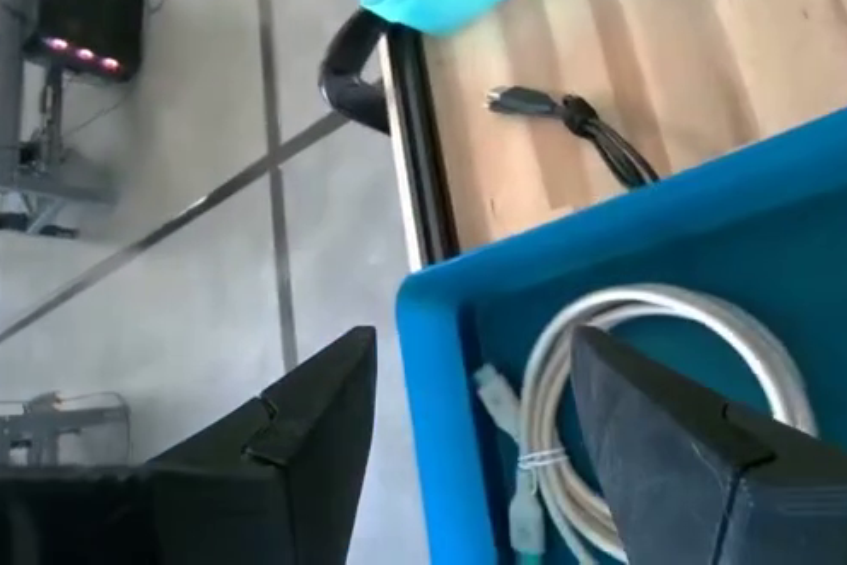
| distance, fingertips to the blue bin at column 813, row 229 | 8.2 inches |
